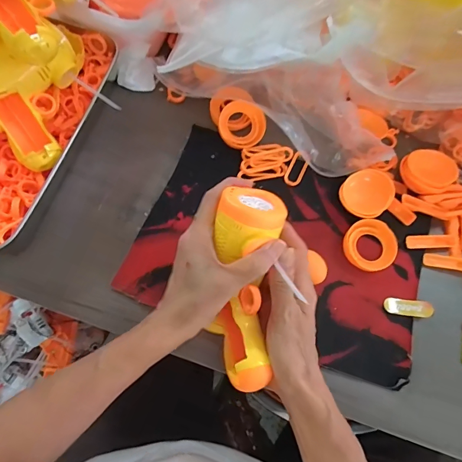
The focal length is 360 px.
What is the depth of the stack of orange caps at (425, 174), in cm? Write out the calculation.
Endpoints: (399, 171), (458, 171)
Real span ≈ 7.2 cm
Apparent span = 458 − 399 = 59 px
Depth = focal length × real span ÷ apparent span = 360 × 7.2 ÷ 59 = 43.9 cm
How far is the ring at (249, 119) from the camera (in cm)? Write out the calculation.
Endpoints: (240, 100), (240, 149)
Real span ≈ 6.3 cm
Apparent span = 149 − 100 = 49 px
Depth = focal length × real span ÷ apparent span = 360 × 6.3 ÷ 49 = 46.3 cm
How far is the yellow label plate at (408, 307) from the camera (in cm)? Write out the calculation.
Endpoints: (383, 305), (434, 311)
Real span ≈ 5.6 cm
Apparent span = √((434 − 383)² + (311 − 305)²) = 51 px
Depth = focal length × real span ÷ apparent span = 360 × 5.6 ÷ 51 = 39.5 cm
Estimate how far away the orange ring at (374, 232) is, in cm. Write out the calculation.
Endpoints: (342, 245), (398, 245)
Real span ≈ 6.3 cm
Apparent span = 398 − 342 = 56 px
Depth = focal length × real span ÷ apparent span = 360 × 6.3 ÷ 56 = 40.5 cm
